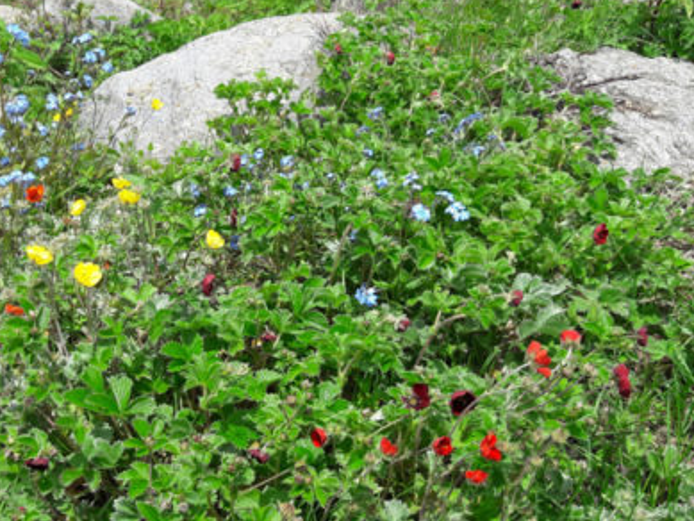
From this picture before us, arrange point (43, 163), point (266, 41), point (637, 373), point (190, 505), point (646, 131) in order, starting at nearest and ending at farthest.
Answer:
1. point (190, 505)
2. point (637, 373)
3. point (43, 163)
4. point (646, 131)
5. point (266, 41)

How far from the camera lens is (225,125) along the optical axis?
3693mm

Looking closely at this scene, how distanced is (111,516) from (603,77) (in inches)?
143

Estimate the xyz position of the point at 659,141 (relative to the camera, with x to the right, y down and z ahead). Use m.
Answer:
(1.47, -0.56, 4.04)

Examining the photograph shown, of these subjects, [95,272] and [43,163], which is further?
[43,163]

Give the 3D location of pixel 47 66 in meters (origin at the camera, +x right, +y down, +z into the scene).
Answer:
(-1.84, -1.19, 4.66)

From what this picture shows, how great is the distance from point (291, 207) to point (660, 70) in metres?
2.67

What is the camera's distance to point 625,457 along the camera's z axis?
2.60 m

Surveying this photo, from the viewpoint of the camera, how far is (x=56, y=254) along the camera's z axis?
2496 millimetres

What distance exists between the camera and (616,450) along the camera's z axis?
103 inches

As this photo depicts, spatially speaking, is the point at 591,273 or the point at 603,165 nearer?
the point at 591,273

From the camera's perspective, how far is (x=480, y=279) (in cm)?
275

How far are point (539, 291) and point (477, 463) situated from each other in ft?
2.43

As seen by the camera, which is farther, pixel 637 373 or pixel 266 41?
pixel 266 41

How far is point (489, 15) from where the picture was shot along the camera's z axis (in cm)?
514

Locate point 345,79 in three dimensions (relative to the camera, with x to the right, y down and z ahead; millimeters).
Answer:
(-22, -919, 4078)

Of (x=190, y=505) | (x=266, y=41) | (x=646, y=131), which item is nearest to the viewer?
(x=190, y=505)

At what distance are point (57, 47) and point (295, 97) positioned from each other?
1.56 m

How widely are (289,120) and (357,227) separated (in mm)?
1331

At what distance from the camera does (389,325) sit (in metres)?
2.46

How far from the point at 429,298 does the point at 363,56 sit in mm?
1809

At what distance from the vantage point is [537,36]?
4884 millimetres

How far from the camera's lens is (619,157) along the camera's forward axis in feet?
12.9
